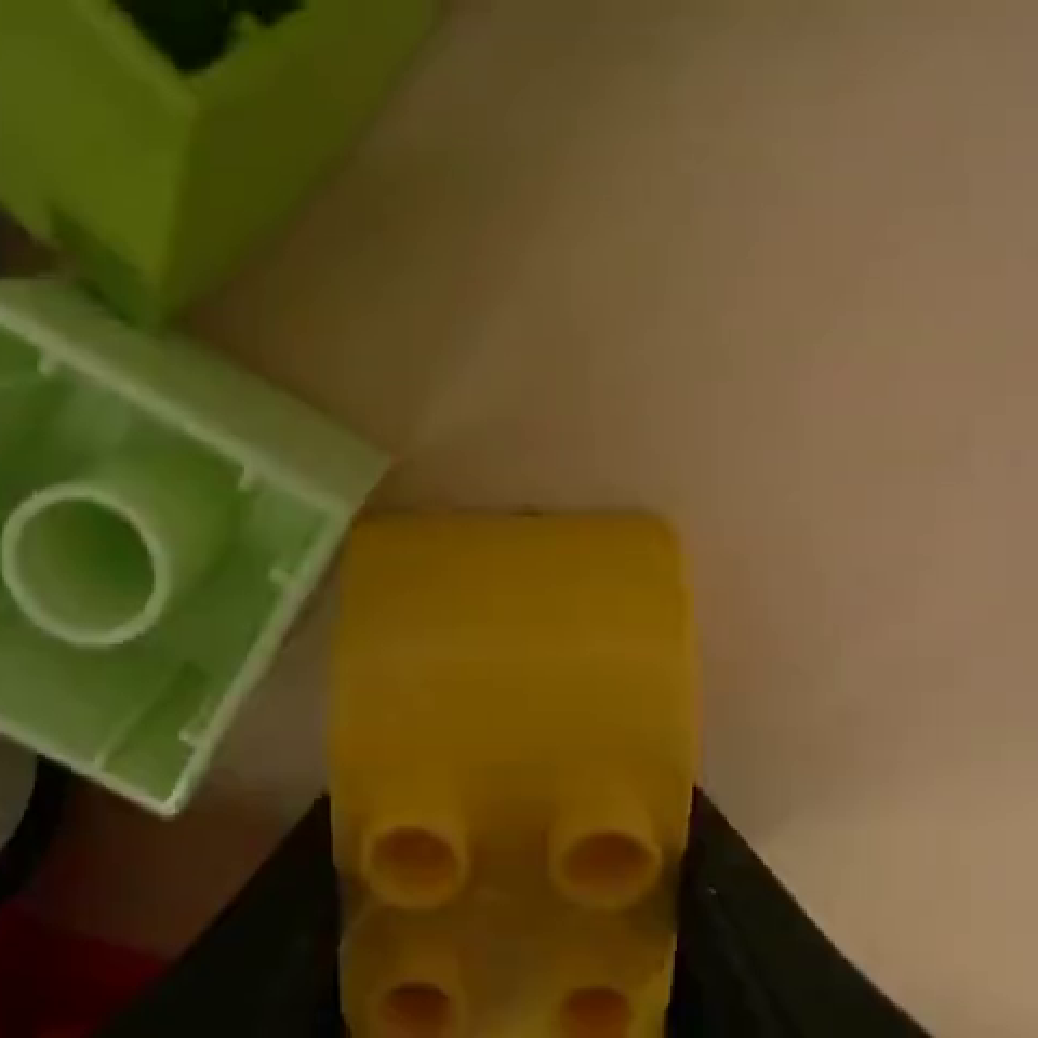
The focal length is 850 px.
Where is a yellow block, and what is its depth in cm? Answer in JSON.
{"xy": [513, 673], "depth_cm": 6.8}
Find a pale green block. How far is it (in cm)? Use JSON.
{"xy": [89, 541], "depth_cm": 6.9}
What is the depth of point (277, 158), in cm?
6.5
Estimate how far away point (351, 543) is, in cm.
7.6
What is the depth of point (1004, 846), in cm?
9.5
